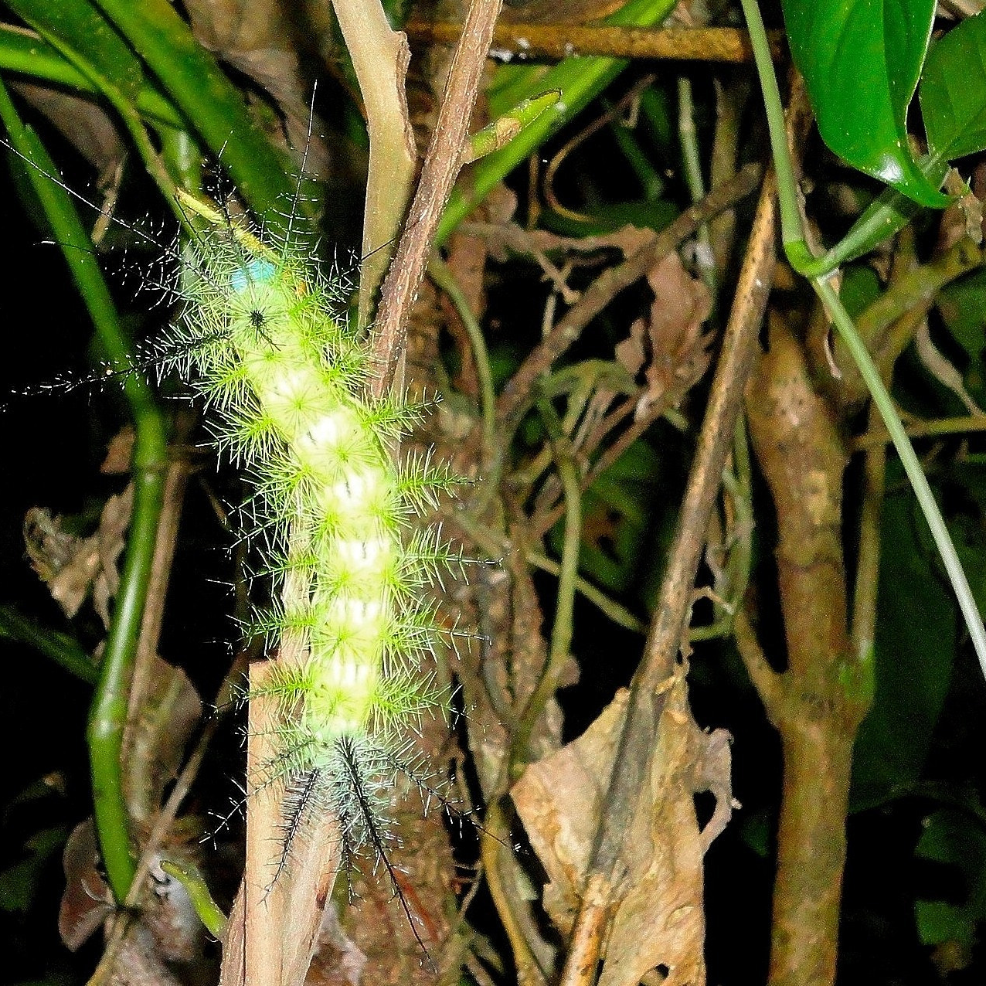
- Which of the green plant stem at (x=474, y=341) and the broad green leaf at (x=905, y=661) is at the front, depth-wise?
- the green plant stem
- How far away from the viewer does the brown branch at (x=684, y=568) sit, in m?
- 0.188 m
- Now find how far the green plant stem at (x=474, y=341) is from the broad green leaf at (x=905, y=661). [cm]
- 11.1 cm
